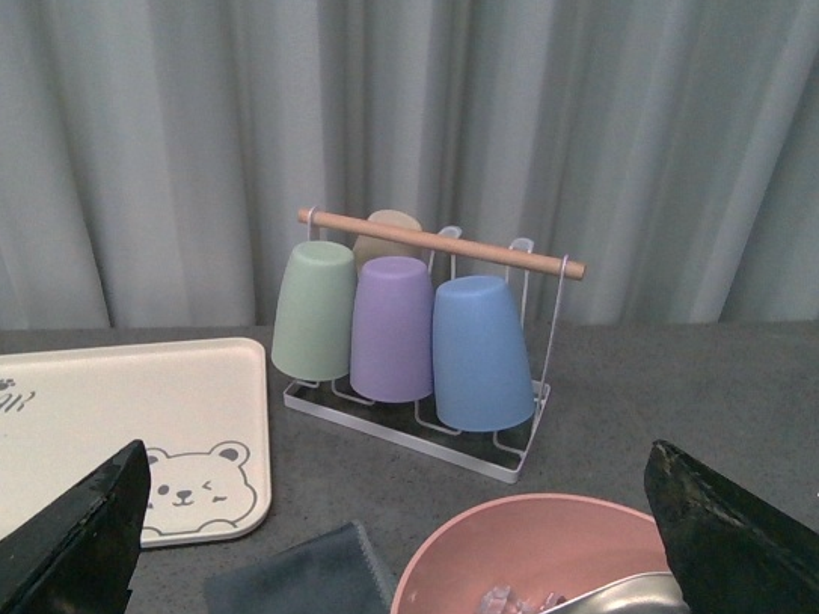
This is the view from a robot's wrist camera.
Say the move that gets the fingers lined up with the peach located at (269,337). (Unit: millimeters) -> Not found
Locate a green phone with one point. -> Not in frame
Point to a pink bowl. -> (518,554)
